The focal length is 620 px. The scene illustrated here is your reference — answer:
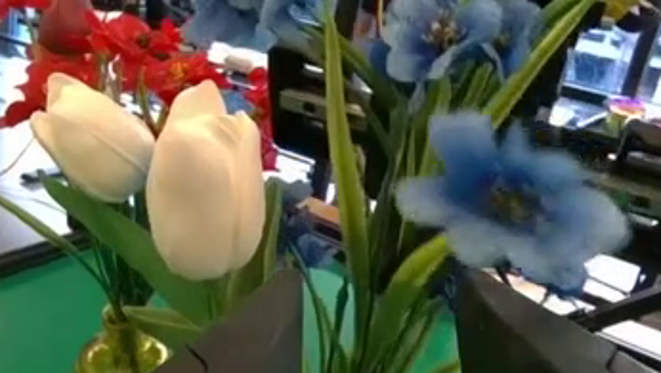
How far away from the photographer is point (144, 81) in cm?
31.6

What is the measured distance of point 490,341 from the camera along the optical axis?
0.292 ft

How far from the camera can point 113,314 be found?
0.390 meters

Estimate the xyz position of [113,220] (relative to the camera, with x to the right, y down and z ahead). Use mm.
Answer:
(-82, 13, 232)

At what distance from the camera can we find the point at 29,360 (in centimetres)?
54.6

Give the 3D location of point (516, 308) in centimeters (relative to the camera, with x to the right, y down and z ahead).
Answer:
(2.6, 1.7, 8.7)

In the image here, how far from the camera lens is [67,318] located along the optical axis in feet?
2.017

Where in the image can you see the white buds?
[197,184]

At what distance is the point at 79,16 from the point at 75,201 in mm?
143

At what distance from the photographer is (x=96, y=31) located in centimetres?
32.2

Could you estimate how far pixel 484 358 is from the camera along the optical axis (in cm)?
9.2

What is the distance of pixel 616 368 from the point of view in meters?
0.070
